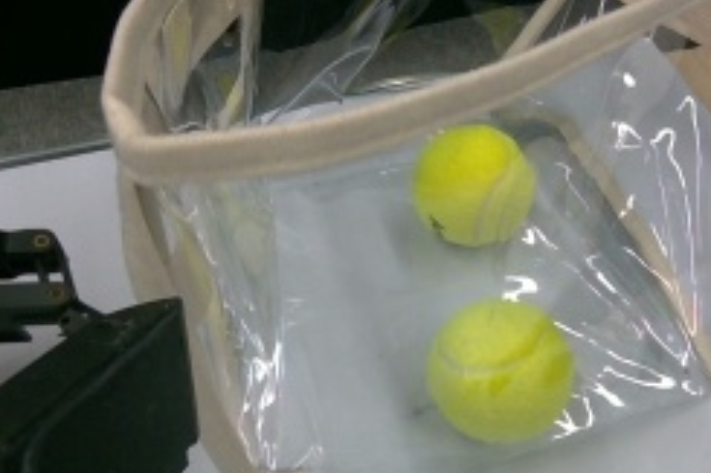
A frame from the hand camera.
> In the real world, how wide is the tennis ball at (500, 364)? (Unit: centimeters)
6.2 centimeters
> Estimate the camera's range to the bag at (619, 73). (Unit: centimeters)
45.8 centimeters
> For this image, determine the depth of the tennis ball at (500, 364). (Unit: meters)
0.268 meters
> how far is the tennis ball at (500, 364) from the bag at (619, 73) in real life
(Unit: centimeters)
28.6 centimeters
